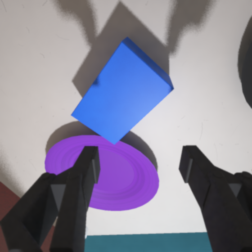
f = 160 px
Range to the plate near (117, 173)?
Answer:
282 millimetres.
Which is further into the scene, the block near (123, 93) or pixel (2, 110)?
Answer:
Pixel (2, 110).
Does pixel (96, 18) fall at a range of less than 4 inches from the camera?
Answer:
No.
